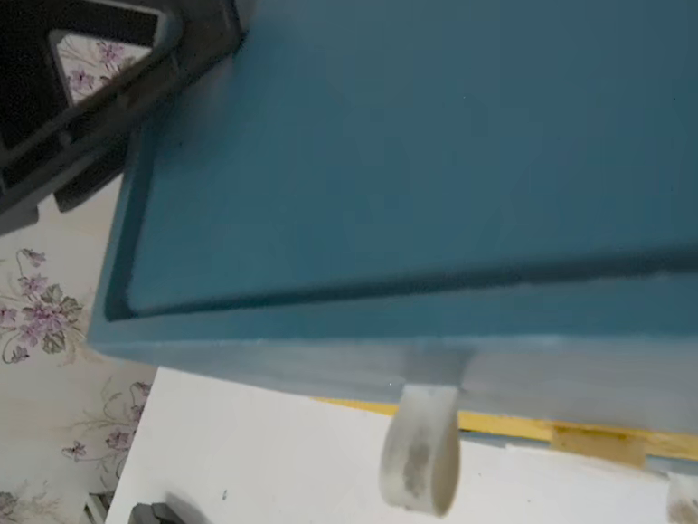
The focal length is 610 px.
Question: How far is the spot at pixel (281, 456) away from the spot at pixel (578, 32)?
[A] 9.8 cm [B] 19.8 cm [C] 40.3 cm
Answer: [C] 40.3 cm

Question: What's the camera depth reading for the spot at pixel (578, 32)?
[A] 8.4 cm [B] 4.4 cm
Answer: [A] 8.4 cm

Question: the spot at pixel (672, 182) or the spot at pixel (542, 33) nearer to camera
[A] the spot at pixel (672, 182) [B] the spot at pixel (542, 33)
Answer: [A] the spot at pixel (672, 182)

